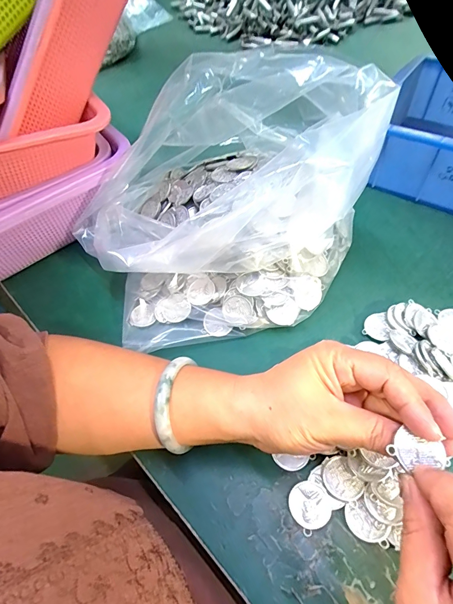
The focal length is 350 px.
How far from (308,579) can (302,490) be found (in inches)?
2.01

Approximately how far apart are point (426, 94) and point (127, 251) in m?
0.495

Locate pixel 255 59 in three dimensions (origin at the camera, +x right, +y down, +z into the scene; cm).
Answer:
(2.5, -20.9, 29.9)

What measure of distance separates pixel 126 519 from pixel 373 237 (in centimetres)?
36.5

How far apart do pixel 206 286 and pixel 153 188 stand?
0.511 ft

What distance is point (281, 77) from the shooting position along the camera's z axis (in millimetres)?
291

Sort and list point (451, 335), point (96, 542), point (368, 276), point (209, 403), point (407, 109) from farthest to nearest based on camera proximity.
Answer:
point (407, 109) → point (368, 276) → point (451, 335) → point (209, 403) → point (96, 542)

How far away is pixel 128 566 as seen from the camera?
0.591 feet

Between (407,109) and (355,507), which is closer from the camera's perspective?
(355,507)

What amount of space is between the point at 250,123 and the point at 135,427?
292 millimetres

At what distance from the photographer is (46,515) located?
0.173 metres

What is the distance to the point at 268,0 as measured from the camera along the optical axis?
2.474 ft

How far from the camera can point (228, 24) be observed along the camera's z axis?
802mm

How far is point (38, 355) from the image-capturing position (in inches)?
9.48

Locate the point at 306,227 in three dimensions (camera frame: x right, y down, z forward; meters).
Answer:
(0.074, -0.068, 0.318)

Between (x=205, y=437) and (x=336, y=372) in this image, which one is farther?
(x=205, y=437)

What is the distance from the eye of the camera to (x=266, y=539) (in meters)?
0.243

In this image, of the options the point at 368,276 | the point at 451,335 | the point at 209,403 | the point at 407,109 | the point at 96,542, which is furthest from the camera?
the point at 407,109

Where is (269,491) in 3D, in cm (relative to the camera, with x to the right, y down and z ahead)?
(3.2, 14.2, 26.0)

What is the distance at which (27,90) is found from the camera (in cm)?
30.6

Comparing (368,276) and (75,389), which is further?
(368,276)

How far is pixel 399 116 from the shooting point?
1.745 feet

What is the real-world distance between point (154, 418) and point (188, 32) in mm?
950
